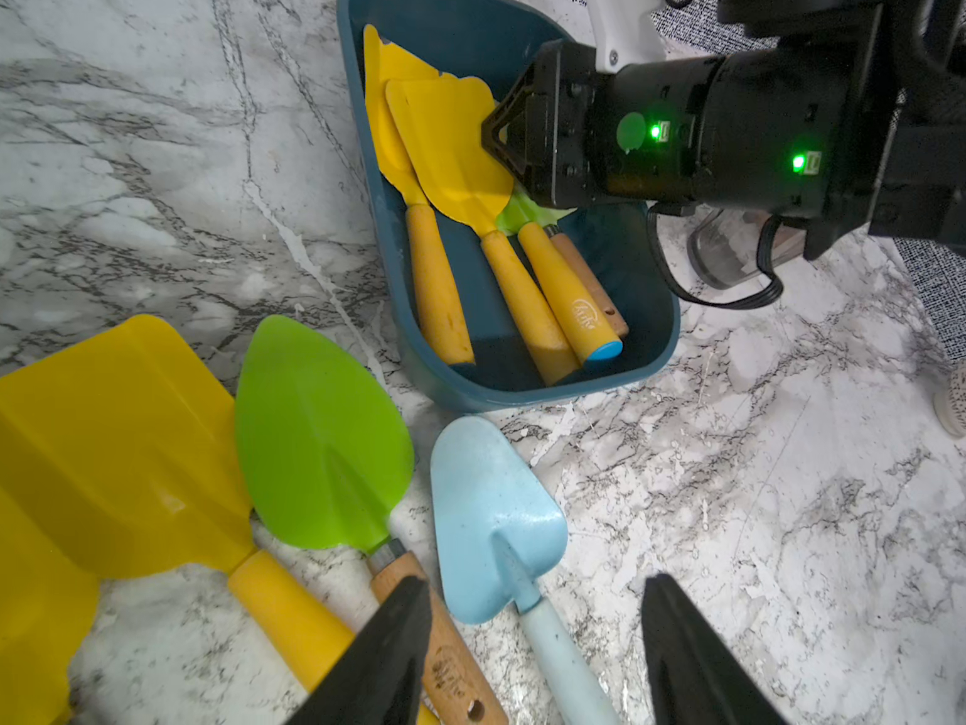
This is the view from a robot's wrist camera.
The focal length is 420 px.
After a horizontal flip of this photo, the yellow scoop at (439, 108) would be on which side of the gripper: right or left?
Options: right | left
right
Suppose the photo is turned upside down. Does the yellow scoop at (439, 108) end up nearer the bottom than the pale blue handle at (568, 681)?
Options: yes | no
yes
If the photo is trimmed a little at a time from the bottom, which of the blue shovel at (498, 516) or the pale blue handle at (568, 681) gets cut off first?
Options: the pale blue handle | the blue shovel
the pale blue handle
